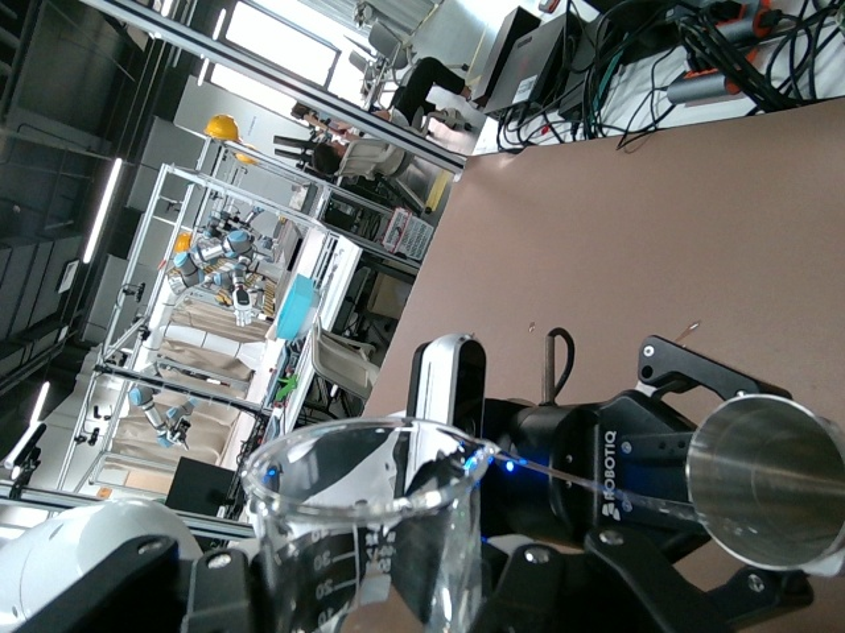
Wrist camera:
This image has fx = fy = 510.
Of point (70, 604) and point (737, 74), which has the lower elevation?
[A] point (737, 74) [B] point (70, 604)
[A] point (737, 74)
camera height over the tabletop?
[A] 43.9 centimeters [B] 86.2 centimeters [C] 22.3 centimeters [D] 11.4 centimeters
[A] 43.9 centimeters
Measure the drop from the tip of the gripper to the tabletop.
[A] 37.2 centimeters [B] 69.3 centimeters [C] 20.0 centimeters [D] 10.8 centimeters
[A] 37.2 centimeters
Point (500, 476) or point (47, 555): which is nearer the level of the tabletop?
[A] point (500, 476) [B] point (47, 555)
[A] point (500, 476)
